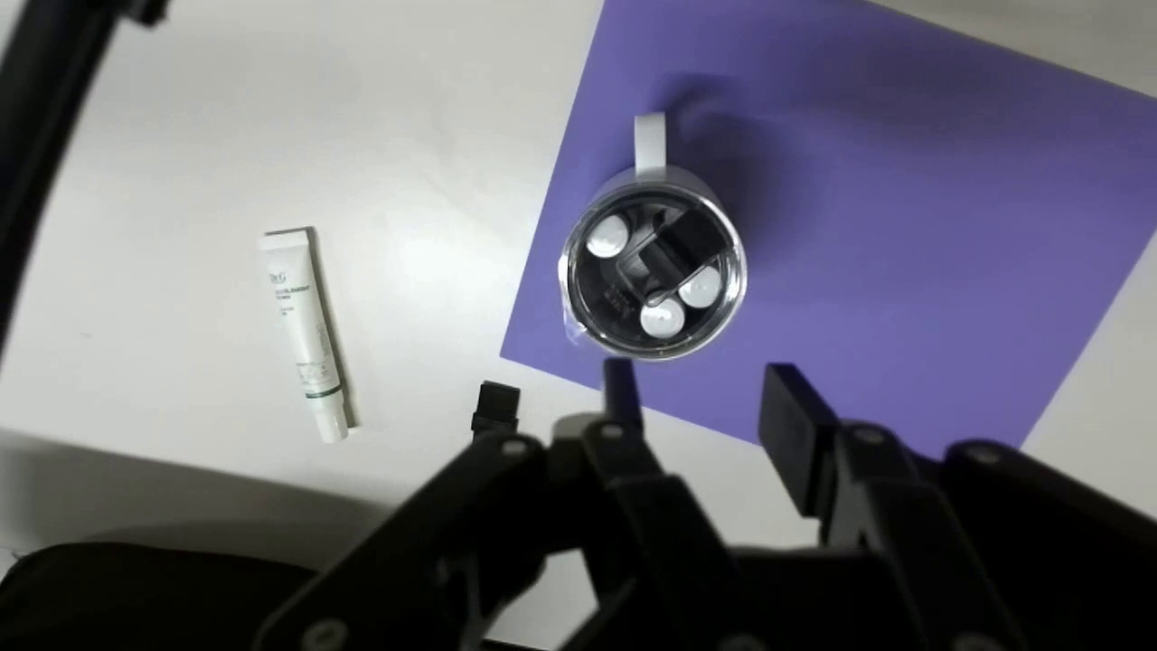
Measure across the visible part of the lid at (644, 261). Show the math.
Real size ≈ 8.4 cm
Edge pixels: (570, 234), (742, 297)
Apparent size = sqrt((742 - 570)^2 + (297 - 234)^2) = 183 px
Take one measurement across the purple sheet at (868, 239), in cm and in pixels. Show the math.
Real size ≈ 33.0 cm
Edge pixels: (562, 147), (1107, 311)
Apparent size = sqrt((1107 - 562)^2 + (311 - 147)^2) = 569 px
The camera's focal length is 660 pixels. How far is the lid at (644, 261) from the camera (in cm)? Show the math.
Depth = focal length * real size / apparent size = 660 * 8.4 / 183 = 30.3 cm
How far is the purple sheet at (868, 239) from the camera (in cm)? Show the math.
Depth = focal length * real size / apparent size = 660 * 33.0 / 569 = 38.3 cm
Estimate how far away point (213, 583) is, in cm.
47.1
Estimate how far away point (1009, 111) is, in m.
0.356
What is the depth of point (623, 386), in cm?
15.1
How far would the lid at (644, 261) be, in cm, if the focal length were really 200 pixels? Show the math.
Depth = focal length * real size / apparent size = 200 * 8.4 / 183 = 9.2 cm
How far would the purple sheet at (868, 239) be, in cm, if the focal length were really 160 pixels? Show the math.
Depth = focal length * real size / apparent size = 160 * 33.0 / 569 = 9.3 cm
